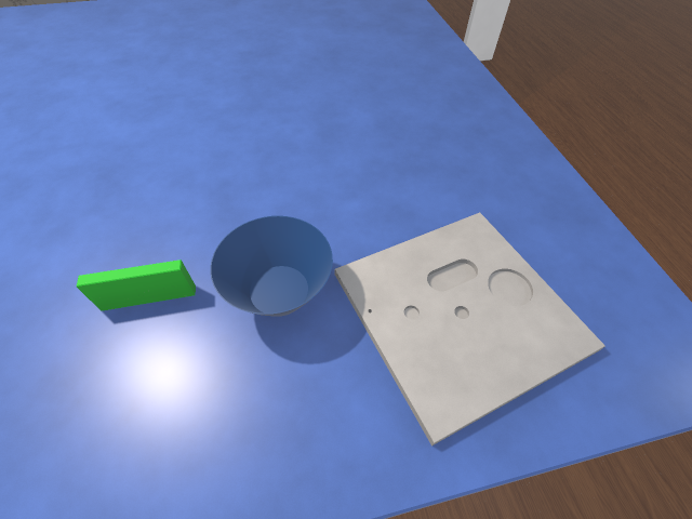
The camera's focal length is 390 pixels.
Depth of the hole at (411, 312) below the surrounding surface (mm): 4
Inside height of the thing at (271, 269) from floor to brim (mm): 51
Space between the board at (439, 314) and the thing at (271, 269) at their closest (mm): 26
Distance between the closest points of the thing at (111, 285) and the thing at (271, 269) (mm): 34
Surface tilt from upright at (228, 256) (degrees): 26
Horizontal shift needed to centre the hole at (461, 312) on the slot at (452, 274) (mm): 45
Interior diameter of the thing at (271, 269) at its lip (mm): 109
